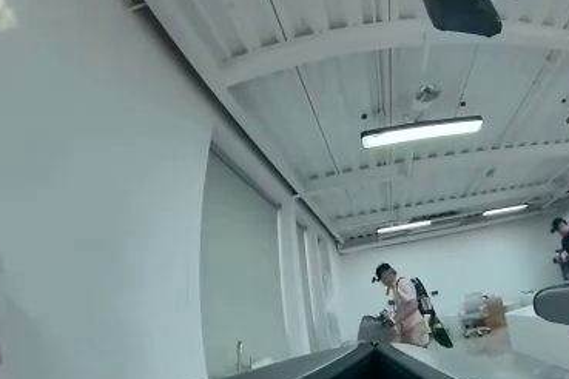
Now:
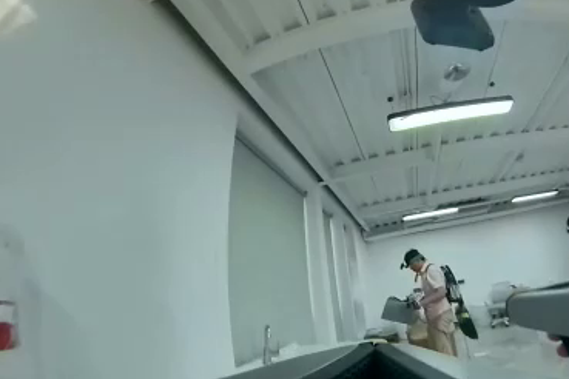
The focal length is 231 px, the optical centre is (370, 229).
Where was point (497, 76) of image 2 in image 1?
[468, 96]
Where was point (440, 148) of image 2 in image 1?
[412, 164]
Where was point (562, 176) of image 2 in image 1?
[531, 190]
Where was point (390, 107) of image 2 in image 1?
[364, 124]
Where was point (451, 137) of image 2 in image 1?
[423, 154]
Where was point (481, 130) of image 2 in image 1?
[453, 147]
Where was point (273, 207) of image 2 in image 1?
[246, 220]
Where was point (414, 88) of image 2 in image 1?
[387, 107]
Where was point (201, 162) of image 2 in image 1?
[174, 177]
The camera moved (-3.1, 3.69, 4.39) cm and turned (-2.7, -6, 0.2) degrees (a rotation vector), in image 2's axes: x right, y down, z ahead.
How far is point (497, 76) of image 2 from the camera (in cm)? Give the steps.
In image 1: (468, 96)
Lens distortion: too large to triangulate
Depth ≈ 185.6 cm
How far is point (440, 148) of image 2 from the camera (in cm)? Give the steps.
In image 1: (412, 164)
Lens distortion: small
With the camera's turn undone = (412, 164) rotated by (2.7, 6, -0.2) degrees = (438, 150)
Parallax in x = 438 − 440 = -2 px, too small to triangulate
Depth ≈ 293.4 cm
